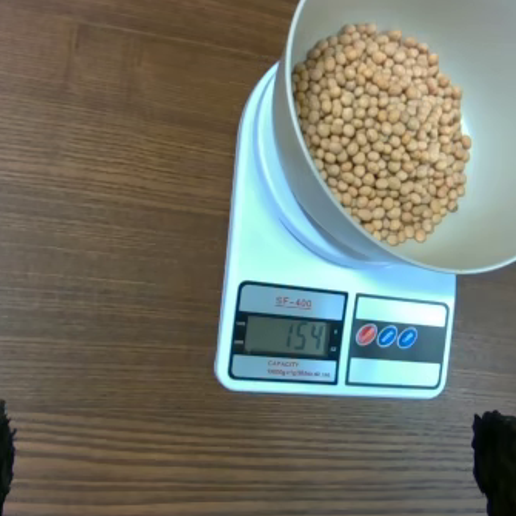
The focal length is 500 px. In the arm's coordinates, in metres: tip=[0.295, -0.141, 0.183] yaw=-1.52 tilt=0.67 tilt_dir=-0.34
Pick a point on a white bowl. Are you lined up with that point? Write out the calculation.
White bowl: pixel (478, 20)
Spot straight below the gripper: (152, 369)
Offset right in the image ≈ 0.162 m
Offset up in the image ≈ 0.195 m
Image right, in the arm's axes = (cos(yaw), sin(yaw)) = (cos(-1.52), sin(-1.52)) = (0.051, -0.999)
Image up, in the arm's axes = (-sin(yaw), cos(yaw)) = (0.999, 0.051)
Move = offset right * image right + offset up * image up = 0.162 * (0.051, -0.999) + 0.195 * (0.999, 0.051) = (0.203, -0.152) m
Target = tip + move = (0.295, -0.141) + (0.203, -0.152) = (0.498, -0.293) m
Length of the move = sqrt(0.203^2 + (-0.152)^2) = 0.254 m
Lined up (within 0.02 m)? 0.254 >= 0.02, so no
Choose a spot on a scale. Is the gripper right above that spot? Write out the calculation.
Scale: pixel (335, 318)
Spot straight below the gripper: (152, 369)
Offset right in the image ≈ 0.103 m
Offset up in the image ≈ 0.031 m
Image right, in the arm's axes = (cos(yaw), sin(yaw)) = (cos(-1.52), sin(-1.52)) = (0.051, -0.999)
Image up, in the arm's axes = (-sin(yaw), cos(yaw)) = (0.999, 0.051)
Move = offset right * image right + offset up * image up = 0.103 * (0.051, -0.999) + 0.031 * (0.999, 0.051) = (0.036, -0.101) m
Target = tip + move = (0.295, -0.141) + (0.036, -0.101) = (0.331, -0.242) m
Length of the move = sqrt(0.036^2 + (-0.101)^2) = 0.107 m
Lined up (within 0.02 m)? 0.107 >= 0.02, so no
